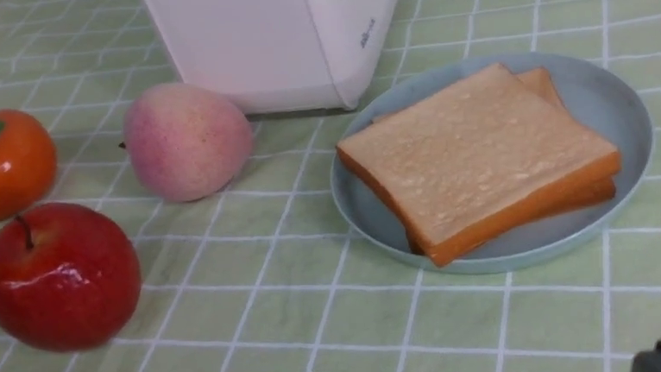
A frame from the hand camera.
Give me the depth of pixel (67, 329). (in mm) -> 417 millimetres.
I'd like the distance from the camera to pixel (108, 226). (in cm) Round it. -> 44 centimetres.
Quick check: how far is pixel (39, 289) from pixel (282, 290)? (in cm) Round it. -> 13 centimetres.
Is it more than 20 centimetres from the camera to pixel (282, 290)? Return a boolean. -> True
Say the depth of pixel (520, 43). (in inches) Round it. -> 22 inches.
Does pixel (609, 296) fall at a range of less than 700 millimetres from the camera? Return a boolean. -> True
